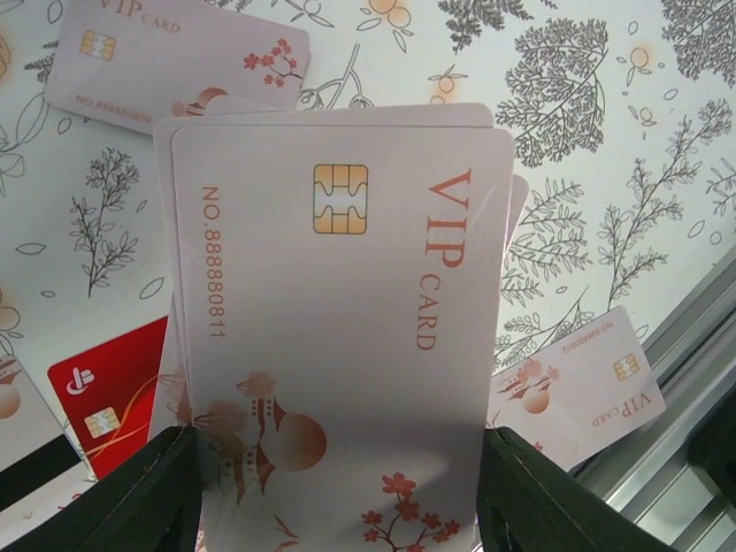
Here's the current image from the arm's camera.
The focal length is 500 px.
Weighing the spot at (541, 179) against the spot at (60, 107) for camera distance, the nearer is the spot at (60, 107).
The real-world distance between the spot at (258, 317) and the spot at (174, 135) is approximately 33mm.
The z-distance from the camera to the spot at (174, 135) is 77mm.
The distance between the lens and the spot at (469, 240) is 84mm.
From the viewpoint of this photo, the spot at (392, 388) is 90mm away.
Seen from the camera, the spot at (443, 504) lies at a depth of 98mm.
